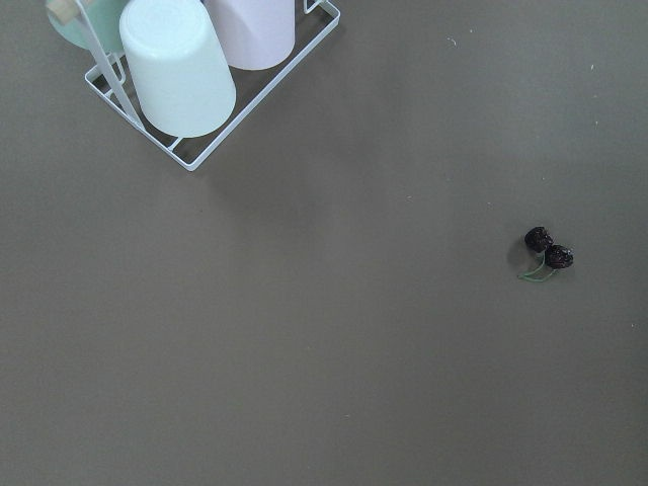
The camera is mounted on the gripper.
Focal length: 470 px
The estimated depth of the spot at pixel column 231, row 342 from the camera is 42.1 cm.
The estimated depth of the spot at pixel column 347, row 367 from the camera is 43.0 cm.
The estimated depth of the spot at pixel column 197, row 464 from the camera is 39.8 cm.
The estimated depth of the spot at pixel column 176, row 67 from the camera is 30.5 cm.
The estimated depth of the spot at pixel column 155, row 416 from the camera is 40.1 cm.
